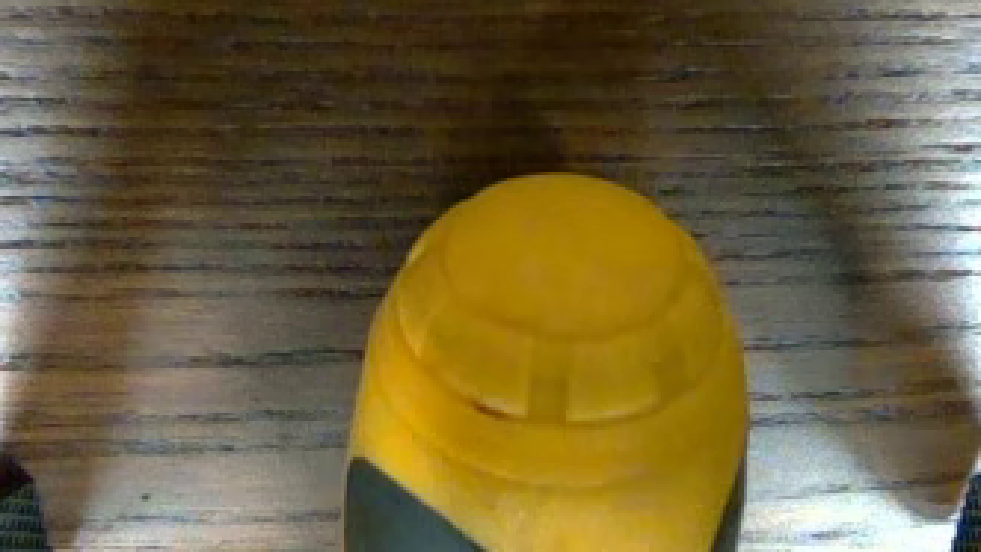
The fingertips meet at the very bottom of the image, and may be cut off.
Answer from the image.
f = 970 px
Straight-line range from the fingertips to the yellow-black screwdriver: 0.04 metres.
